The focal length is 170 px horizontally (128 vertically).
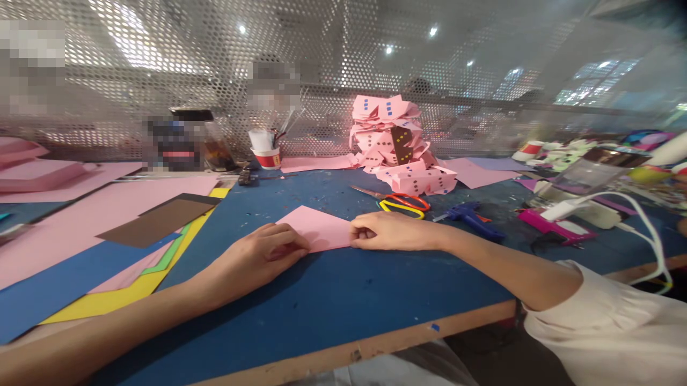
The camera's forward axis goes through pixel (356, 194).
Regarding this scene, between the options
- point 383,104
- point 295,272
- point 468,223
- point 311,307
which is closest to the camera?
point 311,307

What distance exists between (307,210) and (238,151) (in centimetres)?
39.1

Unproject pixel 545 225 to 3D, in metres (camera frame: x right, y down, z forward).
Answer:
(0.366, 0.080, 0.326)

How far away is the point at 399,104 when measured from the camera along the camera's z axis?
408 mm

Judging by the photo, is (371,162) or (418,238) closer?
(418,238)

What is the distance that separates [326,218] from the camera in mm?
325

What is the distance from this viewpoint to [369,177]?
1.613 ft

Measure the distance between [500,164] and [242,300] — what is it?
918 millimetres

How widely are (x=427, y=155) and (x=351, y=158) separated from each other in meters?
0.243

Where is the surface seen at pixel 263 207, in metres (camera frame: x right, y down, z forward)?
(-0.188, 0.036, 0.340)

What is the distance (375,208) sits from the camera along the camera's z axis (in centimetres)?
36.5

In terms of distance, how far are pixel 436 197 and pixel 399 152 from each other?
0.179 metres

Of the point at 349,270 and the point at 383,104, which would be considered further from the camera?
the point at 383,104

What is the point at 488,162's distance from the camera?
68.6 centimetres

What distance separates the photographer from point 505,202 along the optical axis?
43.1cm

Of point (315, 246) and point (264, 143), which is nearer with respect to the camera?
point (315, 246)

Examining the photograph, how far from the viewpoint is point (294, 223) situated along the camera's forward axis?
30.7 centimetres

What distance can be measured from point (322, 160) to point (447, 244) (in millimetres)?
485

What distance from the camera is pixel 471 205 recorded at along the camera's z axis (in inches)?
14.49

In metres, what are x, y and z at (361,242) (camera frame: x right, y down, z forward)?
(0.007, 0.095, 0.249)

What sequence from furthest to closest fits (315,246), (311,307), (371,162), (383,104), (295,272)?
(371,162) > (383,104) > (315,246) > (295,272) > (311,307)

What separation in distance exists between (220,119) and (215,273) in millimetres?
500

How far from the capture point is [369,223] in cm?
23.8
